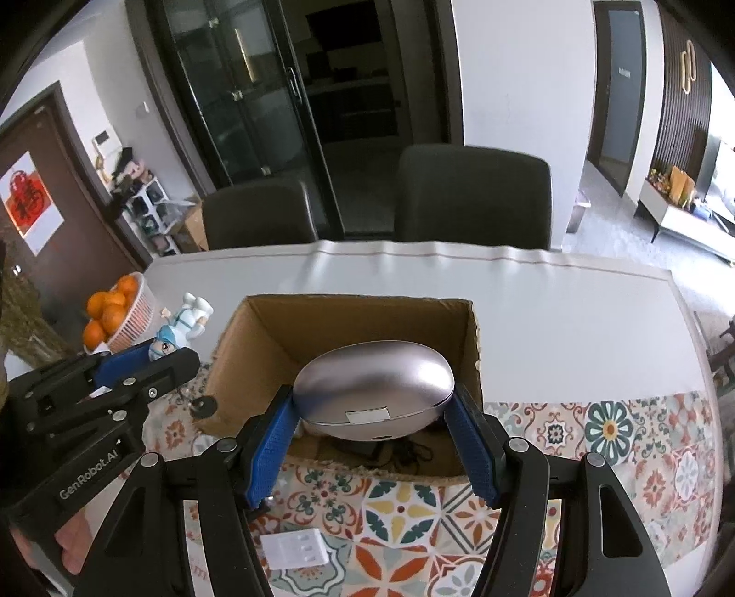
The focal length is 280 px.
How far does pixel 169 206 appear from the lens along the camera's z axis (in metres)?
1.431

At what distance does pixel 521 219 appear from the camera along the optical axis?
1.868ft

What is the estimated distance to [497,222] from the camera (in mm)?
594

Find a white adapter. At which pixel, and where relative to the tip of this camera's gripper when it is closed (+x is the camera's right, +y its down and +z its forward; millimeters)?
(296,549), offset (-87, 231, 105)

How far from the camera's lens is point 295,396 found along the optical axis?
0.320 feet

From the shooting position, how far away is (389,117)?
8.434 feet

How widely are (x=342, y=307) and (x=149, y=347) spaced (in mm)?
175

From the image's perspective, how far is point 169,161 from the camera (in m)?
1.268

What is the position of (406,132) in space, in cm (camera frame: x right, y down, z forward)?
(18.7, -98.1, 127.7)

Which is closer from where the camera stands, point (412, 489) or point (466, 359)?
point (466, 359)

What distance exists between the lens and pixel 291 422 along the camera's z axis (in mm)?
97

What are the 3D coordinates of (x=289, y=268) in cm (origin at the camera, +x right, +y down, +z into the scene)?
(-16.5, -9.4, 54.5)

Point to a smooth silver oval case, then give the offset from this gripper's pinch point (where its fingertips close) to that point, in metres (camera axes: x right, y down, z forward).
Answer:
(375, 391), offset (0.000, -0.012, -0.039)

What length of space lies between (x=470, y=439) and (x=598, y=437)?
0.345 m

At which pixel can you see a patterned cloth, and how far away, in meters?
[597, 441], 0.254 meters

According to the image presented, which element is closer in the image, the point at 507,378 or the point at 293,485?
the point at 293,485

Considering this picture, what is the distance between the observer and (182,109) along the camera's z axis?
1046mm

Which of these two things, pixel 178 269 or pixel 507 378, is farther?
pixel 178 269

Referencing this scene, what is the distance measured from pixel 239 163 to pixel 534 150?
5.375 feet

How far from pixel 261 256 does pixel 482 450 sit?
2.024 feet
